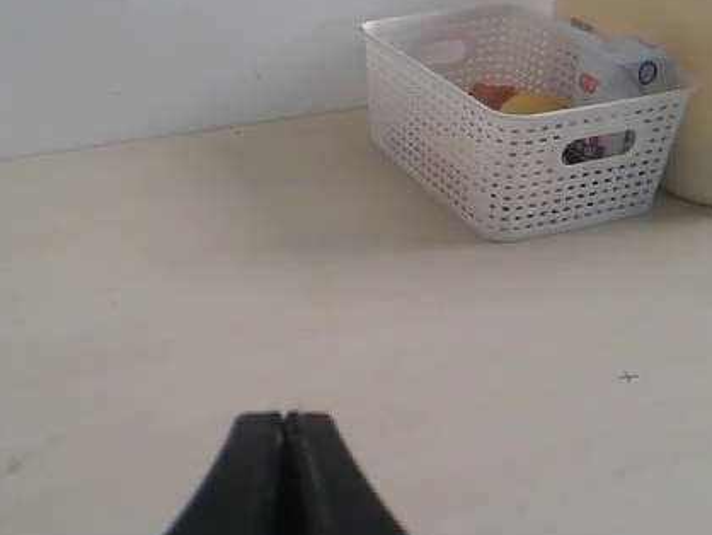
What's the 3D distance point (x=689, y=372) to point (x=418, y=397), in cm? Digits only.
Answer: 14.0
Which is farther out, point (x=2, y=254) or point (x=137, y=34)?
Answer: point (x=137, y=34)
Has point (x=370, y=256) got more than 90cm of space between it and the camera?
Answer: no
